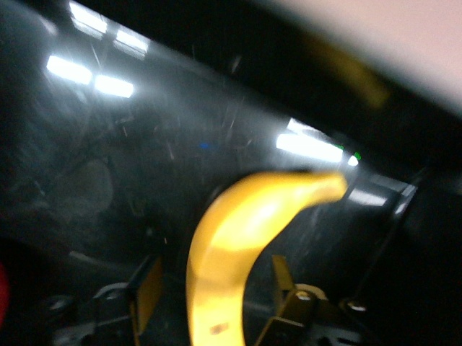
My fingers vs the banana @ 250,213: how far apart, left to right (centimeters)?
Best guess: 1.9 cm right.
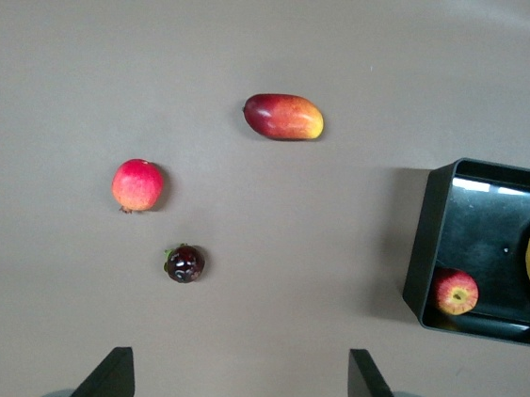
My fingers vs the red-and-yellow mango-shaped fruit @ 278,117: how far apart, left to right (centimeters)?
Best guess: 3.0 cm right.
